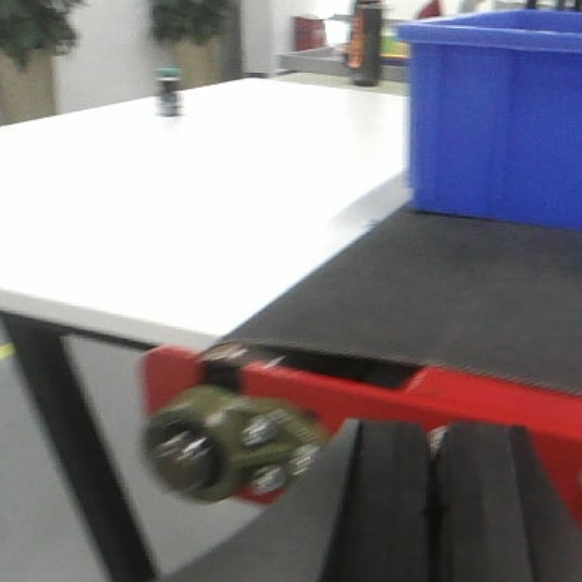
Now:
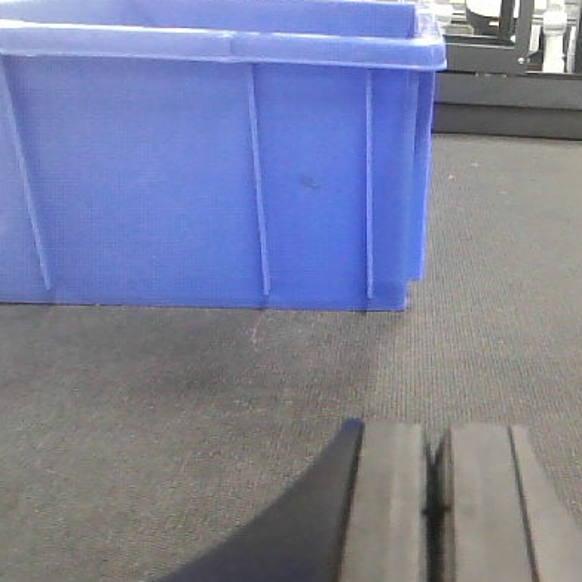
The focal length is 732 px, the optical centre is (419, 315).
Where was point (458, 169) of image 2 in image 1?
out of view
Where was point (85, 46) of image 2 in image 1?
[566, 47]
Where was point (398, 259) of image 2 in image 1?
out of view
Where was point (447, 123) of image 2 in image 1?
out of view
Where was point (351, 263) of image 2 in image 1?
out of view
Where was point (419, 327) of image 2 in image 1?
out of view
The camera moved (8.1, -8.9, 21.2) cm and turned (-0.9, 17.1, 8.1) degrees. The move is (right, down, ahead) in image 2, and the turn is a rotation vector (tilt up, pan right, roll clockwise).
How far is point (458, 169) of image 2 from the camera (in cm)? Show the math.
Same point in image 1: out of view, so can't triangulate
Depth ≈ 84.2 cm
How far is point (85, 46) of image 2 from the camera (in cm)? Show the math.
Same point in image 1: (566, 47)
Lens distortion: small
Without the rotation = (566, 47) rotated by (0.9, -17.1, -8.1) degrees = (306, 33)
Parallax in x = 306 - 85 = 221 px
Pixels from centre = 306 - 419 = -113 px
Depth = (focal length * move right - pixels from centre * move ahead) / parallax = (732 * 8.1 - (-113) * 21.2) / 221 = (5929.2 - (-2395.6)) / 221 = 8324.8 / 221 = 37.7 cm
